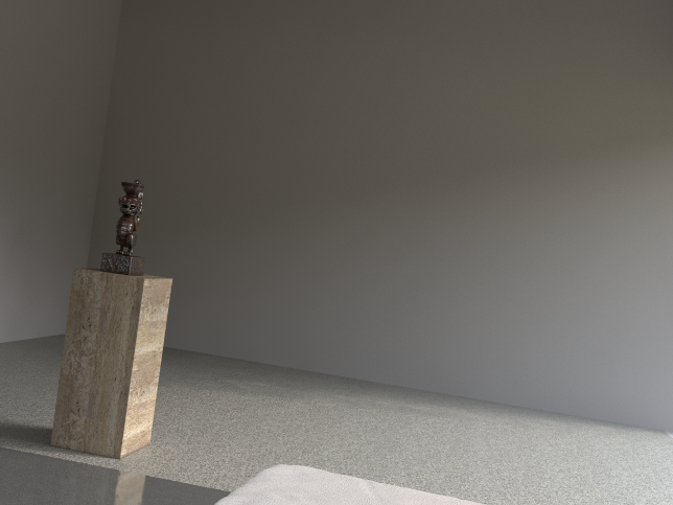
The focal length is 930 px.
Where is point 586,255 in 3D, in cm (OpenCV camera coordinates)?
(177, 3, 666)

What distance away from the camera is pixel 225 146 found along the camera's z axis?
708 cm

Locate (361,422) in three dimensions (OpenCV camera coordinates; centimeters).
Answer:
(13, 93, 505)

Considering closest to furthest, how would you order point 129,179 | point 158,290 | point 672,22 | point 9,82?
point 158,290 < point 9,82 < point 672,22 < point 129,179

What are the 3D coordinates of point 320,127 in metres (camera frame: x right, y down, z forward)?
(-0.12, -0.93, 6.97)

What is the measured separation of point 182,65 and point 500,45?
2.39 meters

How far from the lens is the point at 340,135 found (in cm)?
695

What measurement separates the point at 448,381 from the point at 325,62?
2.53 m

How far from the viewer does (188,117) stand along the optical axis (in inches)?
281

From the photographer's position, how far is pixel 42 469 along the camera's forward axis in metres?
3.17

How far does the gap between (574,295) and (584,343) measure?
0.35 metres

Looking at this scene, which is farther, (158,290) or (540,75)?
(540,75)

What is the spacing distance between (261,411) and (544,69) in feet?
11.1

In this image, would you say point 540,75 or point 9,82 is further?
point 540,75

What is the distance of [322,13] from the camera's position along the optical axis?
6991 mm

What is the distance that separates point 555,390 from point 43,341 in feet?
12.0

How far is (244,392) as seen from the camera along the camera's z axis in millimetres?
5483

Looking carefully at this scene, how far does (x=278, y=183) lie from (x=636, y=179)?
2.58m

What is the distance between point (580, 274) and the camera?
6663 millimetres

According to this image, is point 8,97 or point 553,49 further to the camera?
point 553,49

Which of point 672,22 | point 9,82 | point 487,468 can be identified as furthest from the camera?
point 672,22

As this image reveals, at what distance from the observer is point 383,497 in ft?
3.34

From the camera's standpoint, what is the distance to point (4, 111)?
572 centimetres
